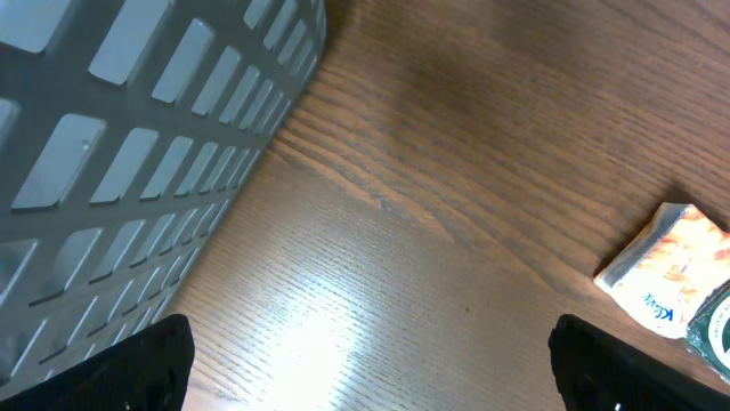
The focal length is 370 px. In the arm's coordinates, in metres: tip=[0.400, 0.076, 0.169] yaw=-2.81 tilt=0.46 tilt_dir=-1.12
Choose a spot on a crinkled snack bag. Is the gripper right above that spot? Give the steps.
Crinkled snack bag: pixel (670, 268)
Where the gripper would land: (380, 251)
Offset right in the picture ~ 0.185 m
Offset up in the picture ~ -0.003 m
Picture right, in the arm's axes = (cos(yaw), sin(yaw)) = (cos(-2.81), sin(-2.81)) = (-0.946, -0.326)
Picture up, in the arm's axes = (-sin(yaw), cos(yaw)) = (0.326, -0.946)
Move = offset right * picture right + offset up * picture up = 0.185 * (-0.946, -0.326) + (-0.003) * (0.326, -0.946) = (-0.176, -0.057) m
Target = tip + move = (0.400, 0.076) + (-0.176, -0.057) = (0.224, 0.019) m
Distance to move = sqrt((-0.176)**2 + (-0.057)**2) = 0.185 m
Lined up (within 0.02 m)? 0.185 >= 0.02, so no
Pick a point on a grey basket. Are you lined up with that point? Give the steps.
Grey basket: pixel (153, 85)
Where the gripper would land: (380, 251)
Offset right in the picture ~ -0.068 m
Offset up in the picture ~ 0.071 m
Picture right, in the arm's axes = (cos(yaw), sin(yaw)) = (cos(-2.81), sin(-2.81)) = (-0.946, -0.326)
Picture up, in the arm's axes = (-sin(yaw), cos(yaw)) = (0.326, -0.946)
Move = offset right * picture right + offset up * picture up = -0.068 * (-0.946, -0.326) + 0.071 * (0.326, -0.946) = (0.087, -0.045) m
Target = tip + move = (0.400, 0.076) + (0.087, -0.045) = (0.487, 0.031) m
Distance to move = sqrt(0.087**2 + (-0.045)**2) = 0.098 m
Lined up (within 0.02 m)? 0.098 >= 0.02, so no
